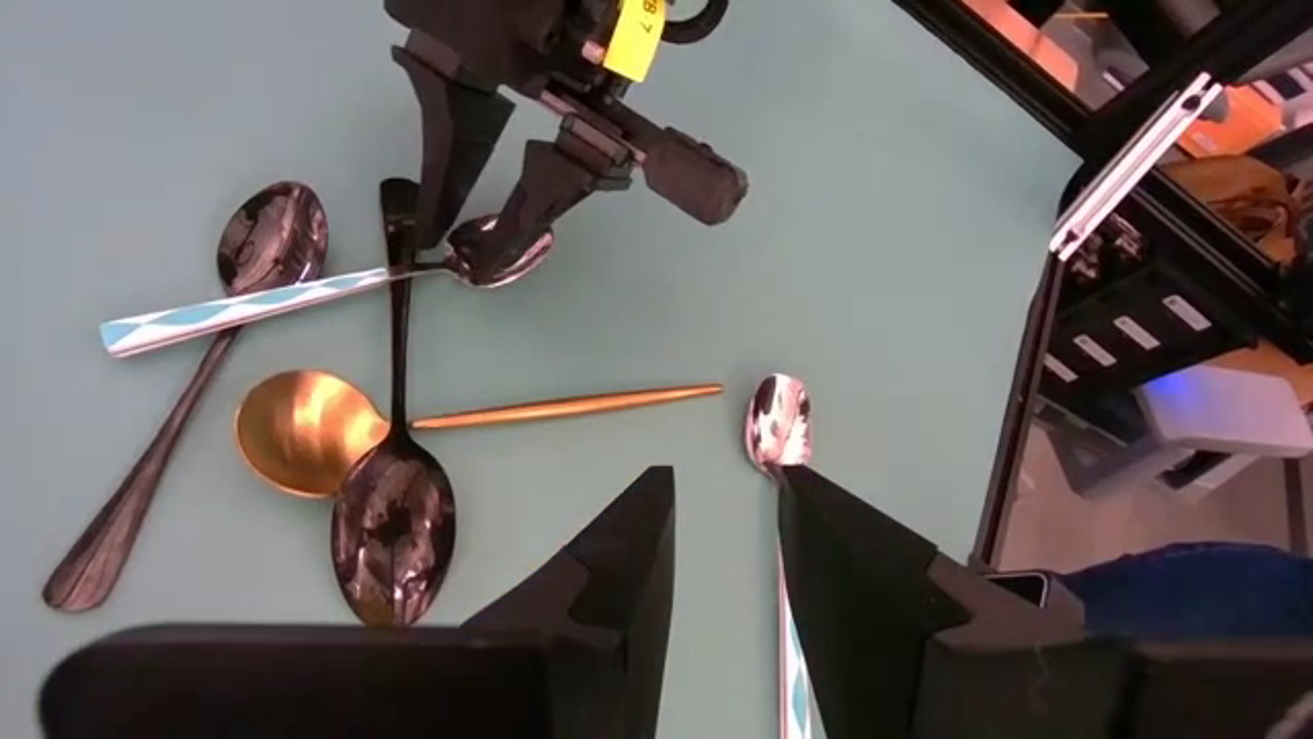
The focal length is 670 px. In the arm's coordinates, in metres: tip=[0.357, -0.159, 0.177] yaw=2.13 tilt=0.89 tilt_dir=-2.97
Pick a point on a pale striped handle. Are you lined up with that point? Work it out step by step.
Pale striped handle: at (134, 335)
Going straight down, the gripper lands at: (494, 612)
Gap right in the picture ≈ -0.143 m
Gap up in the picture ≈ 0.087 m
Picture right, in the arm's axes = (cos(yaw), sin(yaw)) = (cos(2.13), sin(2.13)) = (-0.531, 0.848)
Picture up, in the arm's axes = (-sin(yaw), cos(yaw)) = (-0.848, -0.531)
Move = gap right · picture right + gap up · picture up = -0.143 · (-0.531, 0.848) + 0.087 · (-0.848, -0.531) = (0.002, -0.167) m
Target = tip + move = (0.357, -0.159) + (0.002, -0.167) = (0.359, -0.326) m
Distance to move = √(0.002² + (-0.167)²) = 0.167 m
Lined up (within 0.02 m)? 0.167 ≥ 0.02, so no
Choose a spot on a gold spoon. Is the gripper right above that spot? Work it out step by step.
Gold spoon: at (308, 428)
Going straight down, the gripper lands at: (494, 612)
Gap right in the picture ≈ -0.078 m
Gap up in the picture ≈ 0.057 m
Picture right, in the arm's axes = (cos(yaw), sin(yaw)) = (cos(2.13), sin(2.13)) = (-0.531, 0.848)
Picture up, in the arm's axes = (-sin(yaw), cos(yaw)) = (-0.848, -0.531)
Move = gap right · picture right + gap up · picture up = -0.078 · (-0.531, 0.848) + 0.057 · (-0.848, -0.531) = (-0.007, -0.096) m
Target = tip + move = (0.357, -0.159) + (-0.007, -0.096) = (0.350, -0.255) m
Distance to move = √((-0.007)² + (-0.096)²) = 0.096 m
Lined up (within 0.02 m)? 0.096 ≥ 0.02, so no
